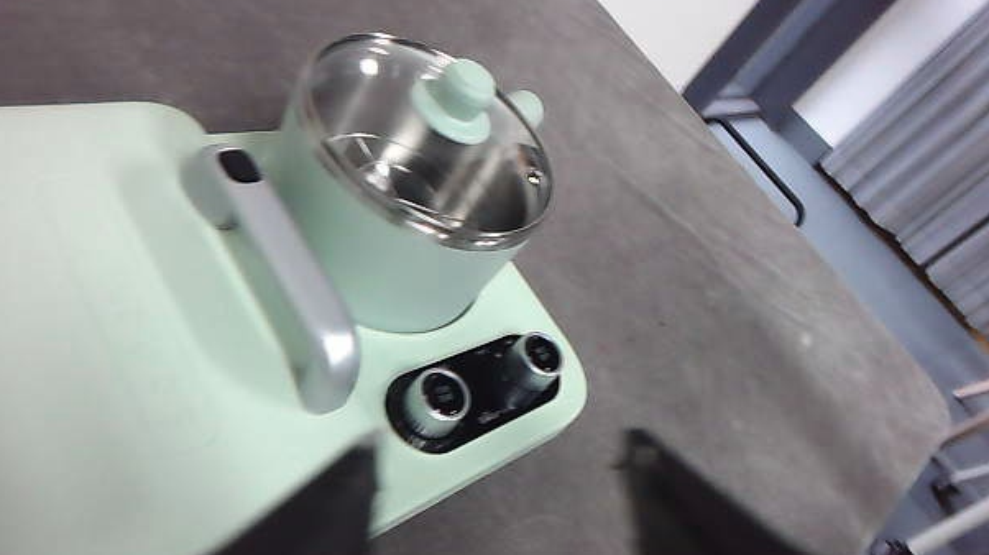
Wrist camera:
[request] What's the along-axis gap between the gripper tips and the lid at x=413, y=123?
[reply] 0.316 m
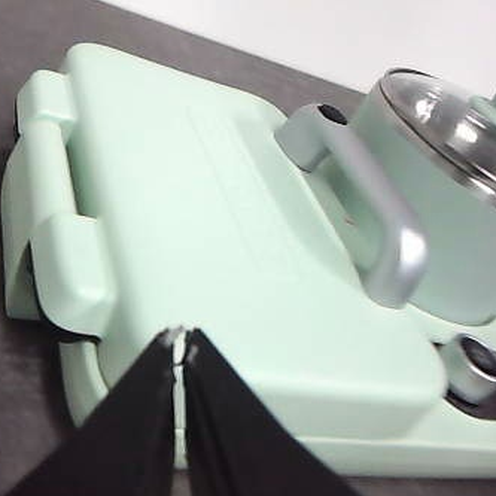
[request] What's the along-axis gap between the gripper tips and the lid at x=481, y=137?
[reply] 0.302 m
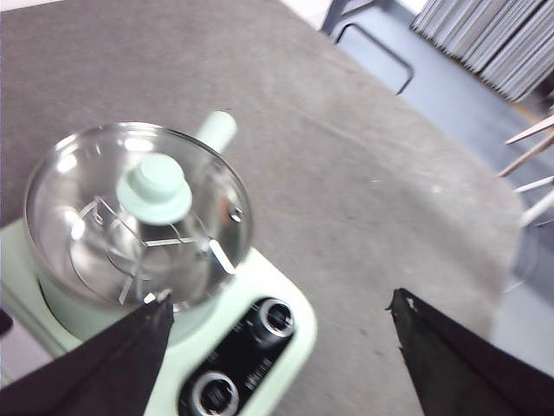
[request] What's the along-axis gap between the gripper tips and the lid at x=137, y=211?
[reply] 0.141 m
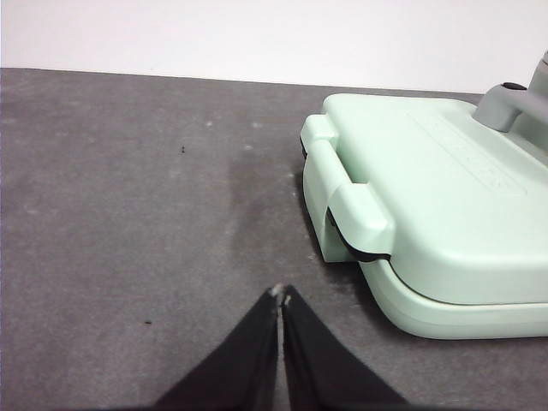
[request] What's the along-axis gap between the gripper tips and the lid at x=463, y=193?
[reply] 0.125 m
